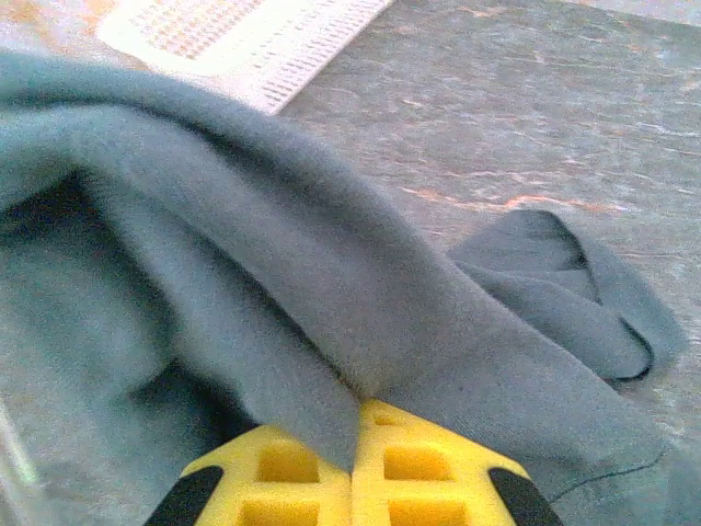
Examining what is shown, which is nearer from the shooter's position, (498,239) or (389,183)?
(498,239)

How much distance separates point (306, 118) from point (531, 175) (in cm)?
25.5

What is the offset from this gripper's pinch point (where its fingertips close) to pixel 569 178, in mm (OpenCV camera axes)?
(183, -105, 272)

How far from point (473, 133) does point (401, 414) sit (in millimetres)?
384

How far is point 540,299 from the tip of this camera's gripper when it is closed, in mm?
233

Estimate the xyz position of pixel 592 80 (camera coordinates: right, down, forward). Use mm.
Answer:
(233, -176, 417)

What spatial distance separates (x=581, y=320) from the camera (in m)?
0.277

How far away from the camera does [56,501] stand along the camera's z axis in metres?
0.326

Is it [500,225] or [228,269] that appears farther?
[500,225]

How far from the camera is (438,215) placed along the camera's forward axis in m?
0.377

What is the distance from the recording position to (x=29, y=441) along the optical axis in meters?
0.359

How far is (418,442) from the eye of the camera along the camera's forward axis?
7.2cm

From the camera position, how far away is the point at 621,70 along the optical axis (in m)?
0.415

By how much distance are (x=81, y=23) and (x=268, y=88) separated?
257 millimetres

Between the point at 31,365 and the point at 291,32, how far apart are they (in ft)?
1.640

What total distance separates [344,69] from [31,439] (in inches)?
19.28

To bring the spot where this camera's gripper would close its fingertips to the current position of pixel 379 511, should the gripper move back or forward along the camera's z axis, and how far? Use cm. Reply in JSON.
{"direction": "back", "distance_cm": 3.9}

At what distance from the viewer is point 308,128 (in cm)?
47.8

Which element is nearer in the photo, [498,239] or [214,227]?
[214,227]

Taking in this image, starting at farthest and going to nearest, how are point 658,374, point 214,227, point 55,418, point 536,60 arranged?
point 536,60 → point 55,418 → point 658,374 → point 214,227

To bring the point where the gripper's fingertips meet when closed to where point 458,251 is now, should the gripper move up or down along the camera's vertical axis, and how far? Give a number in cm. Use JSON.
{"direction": "up", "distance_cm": 4.2}

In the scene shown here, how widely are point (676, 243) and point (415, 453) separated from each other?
337mm

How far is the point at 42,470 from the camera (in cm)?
34.2

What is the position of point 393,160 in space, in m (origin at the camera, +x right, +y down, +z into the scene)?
(0.038, -0.098, 0.423)

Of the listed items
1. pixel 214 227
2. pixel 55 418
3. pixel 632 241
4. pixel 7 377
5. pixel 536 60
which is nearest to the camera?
pixel 214 227

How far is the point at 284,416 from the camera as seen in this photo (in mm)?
74

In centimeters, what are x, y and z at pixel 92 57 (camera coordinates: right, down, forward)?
(-33.7, -25.9, 54.4)
